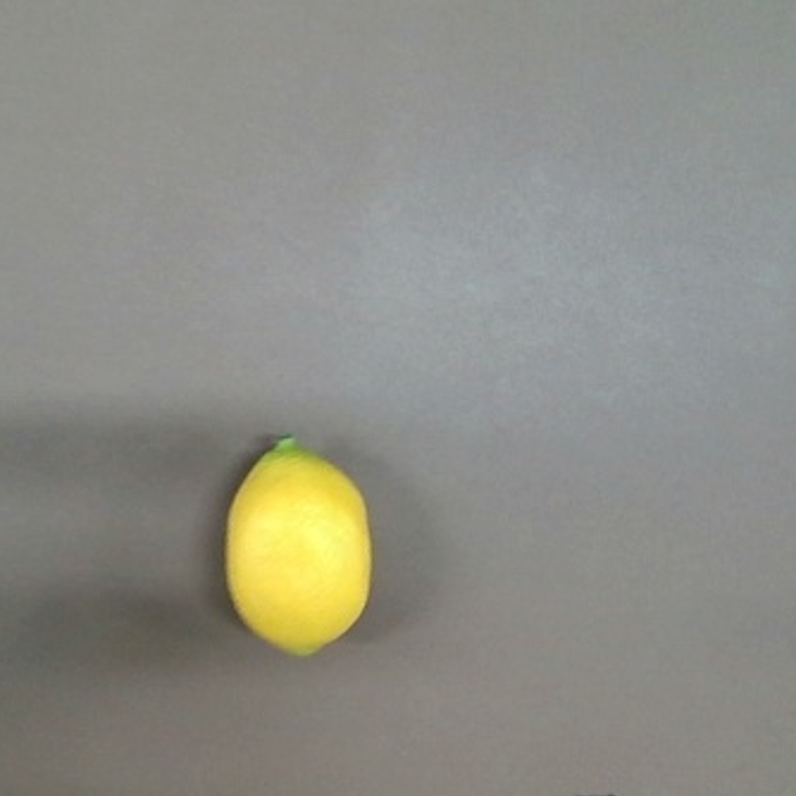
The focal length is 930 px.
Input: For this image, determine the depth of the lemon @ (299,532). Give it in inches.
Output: Roughly 14.5 inches.
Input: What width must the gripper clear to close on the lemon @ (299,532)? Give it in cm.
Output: Roughly 5.9 centimeters.
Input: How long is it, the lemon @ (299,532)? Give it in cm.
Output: Roughly 8.7 centimeters.
